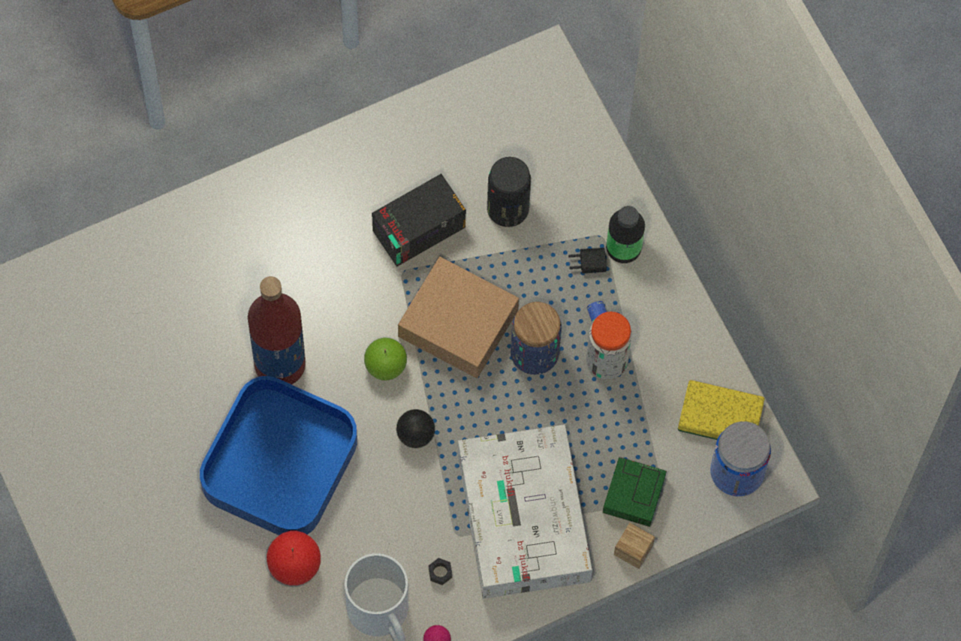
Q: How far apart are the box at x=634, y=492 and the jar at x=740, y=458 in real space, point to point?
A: about 0.17 m
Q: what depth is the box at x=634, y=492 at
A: about 4.62 m
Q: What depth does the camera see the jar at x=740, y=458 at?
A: about 4.55 m
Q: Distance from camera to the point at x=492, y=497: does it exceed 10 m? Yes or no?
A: no
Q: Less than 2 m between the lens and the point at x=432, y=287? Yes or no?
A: no
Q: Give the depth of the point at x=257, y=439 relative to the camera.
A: about 4.67 m
